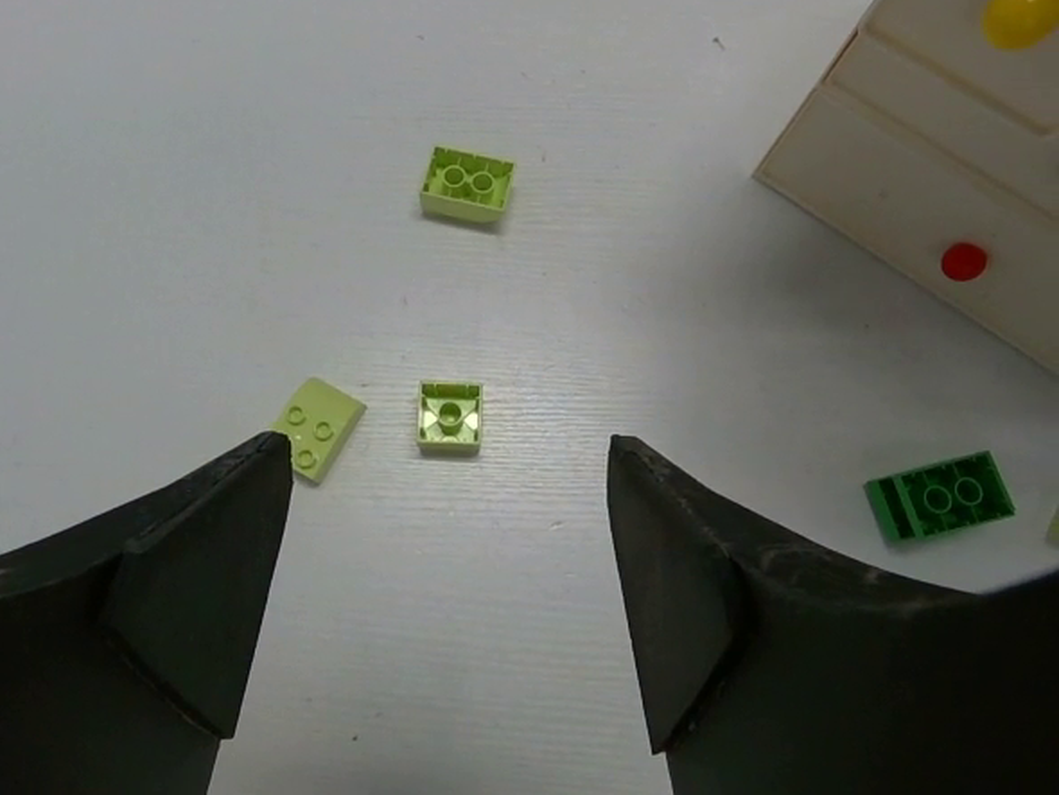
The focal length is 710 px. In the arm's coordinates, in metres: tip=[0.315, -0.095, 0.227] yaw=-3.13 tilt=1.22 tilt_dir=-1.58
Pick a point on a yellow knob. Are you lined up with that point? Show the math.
Yellow knob: pixel (1020, 18)
Going straight down, the gripper lands at: (442, 543)
Error right in the picture: about 0.163 m
Error up in the picture: about 0.128 m
Picture right, in the arm's axes = (cos(yaw), sin(yaw)) = (cos(-3.13), sin(-3.13)) = (-1.000, -0.012)
Picture up, in the arm's axes = (-sin(yaw), cos(yaw)) = (0.012, -1.000)
Move = error right * picture right + error up * picture up = 0.163 * (-1.000, -0.012) + 0.128 * (0.012, -1.000) = (-0.161, -0.130) m
Goal = tip + move = (0.315, -0.095) + (-0.161, -0.130) = (0.154, -0.225) m
Length of the move = sqrt((-0.161)^2 + (-0.130)^2) = 0.207 m
Lined up (within 0.02 m)? 0.207 >= 0.02, so no
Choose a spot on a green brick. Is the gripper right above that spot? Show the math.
Green brick: pixel (934, 499)
Going straight down, the gripper lands at: (442, 543)
Error right in the picture: about 0.240 m
Error up in the picture: about 0.018 m
Picture right, in the arm's axes = (cos(yaw), sin(yaw)) = (cos(-3.13), sin(-3.13)) = (-1.000, -0.012)
Picture up, in the arm's axes = (-sin(yaw), cos(yaw)) = (0.012, -1.000)
Move = error right * picture right + error up * picture up = 0.240 * (-1.000, -0.012) + 0.018 * (0.012, -1.000) = (-0.240, -0.021) m
Goal = tip + move = (0.315, -0.095) + (-0.240, -0.021) = (0.075, -0.116) m
Length of the move = sqrt((-0.240)^2 + (-0.021)^2) = 0.241 m
Lined up (within 0.02 m)? 0.241 >= 0.02, so no
